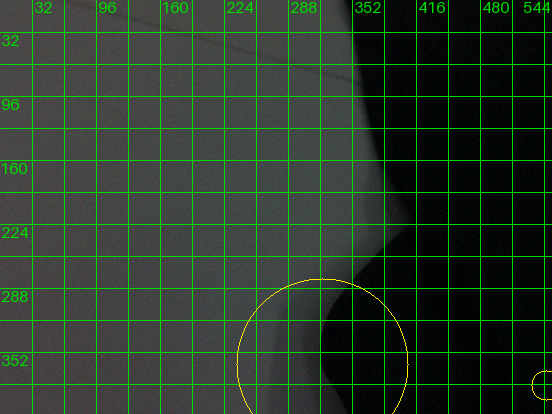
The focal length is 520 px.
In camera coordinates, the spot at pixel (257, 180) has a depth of 11.1 inches.
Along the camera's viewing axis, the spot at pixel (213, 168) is 10.9 inches out.
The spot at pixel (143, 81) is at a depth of 11.7 inches.
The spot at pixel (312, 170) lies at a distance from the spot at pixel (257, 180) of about 1.5 inches.
